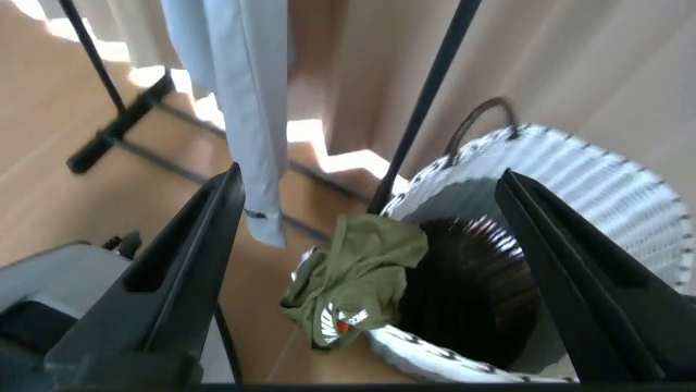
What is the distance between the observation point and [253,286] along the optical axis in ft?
2.676

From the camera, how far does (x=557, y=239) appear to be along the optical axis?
12.8 cm

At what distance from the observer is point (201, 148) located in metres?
0.950

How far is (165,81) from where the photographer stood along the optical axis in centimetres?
102.1

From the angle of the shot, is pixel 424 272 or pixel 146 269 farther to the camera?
pixel 424 272

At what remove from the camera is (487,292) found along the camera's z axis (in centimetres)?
85.6

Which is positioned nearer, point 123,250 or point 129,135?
point 123,250

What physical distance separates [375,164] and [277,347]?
1.791 ft

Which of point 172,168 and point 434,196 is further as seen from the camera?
point 172,168

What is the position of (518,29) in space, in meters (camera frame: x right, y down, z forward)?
(0.257, -0.253, 0.525)

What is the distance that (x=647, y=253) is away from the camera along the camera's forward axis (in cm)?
57.6

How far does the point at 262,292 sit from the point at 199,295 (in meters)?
0.730

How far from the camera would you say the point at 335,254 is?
1.313ft

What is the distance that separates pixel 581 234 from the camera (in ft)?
0.411

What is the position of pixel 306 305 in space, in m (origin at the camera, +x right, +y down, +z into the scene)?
(-0.055, 0.144, 0.472)

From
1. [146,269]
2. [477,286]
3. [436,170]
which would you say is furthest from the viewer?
[477,286]

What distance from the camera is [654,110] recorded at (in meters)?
0.535

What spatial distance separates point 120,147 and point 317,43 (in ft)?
1.966

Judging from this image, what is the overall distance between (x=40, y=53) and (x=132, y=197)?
585 mm

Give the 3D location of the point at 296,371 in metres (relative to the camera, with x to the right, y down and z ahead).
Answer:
(-0.108, 0.370, 0.747)

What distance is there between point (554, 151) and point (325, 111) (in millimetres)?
550

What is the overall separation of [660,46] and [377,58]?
43.8cm

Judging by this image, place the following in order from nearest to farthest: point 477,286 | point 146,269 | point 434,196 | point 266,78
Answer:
point 146,269 → point 266,78 → point 434,196 → point 477,286
